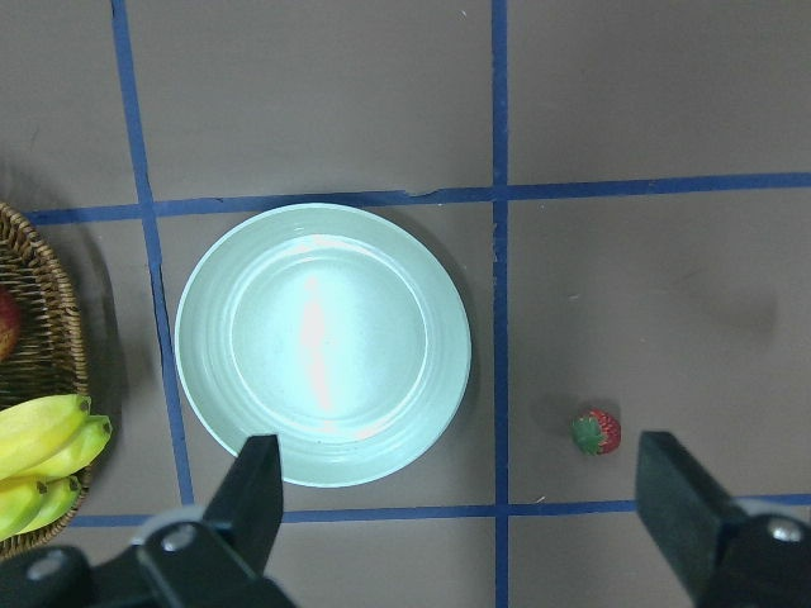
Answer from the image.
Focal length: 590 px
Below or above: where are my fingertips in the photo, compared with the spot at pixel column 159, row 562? Above.
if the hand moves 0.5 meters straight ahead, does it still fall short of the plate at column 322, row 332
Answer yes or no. No.
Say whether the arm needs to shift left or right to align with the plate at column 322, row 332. Left.
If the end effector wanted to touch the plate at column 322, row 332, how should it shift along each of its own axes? 0.082 meters left, 0.035 meters down and 0.251 meters forward.
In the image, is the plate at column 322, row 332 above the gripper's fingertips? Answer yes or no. Yes.
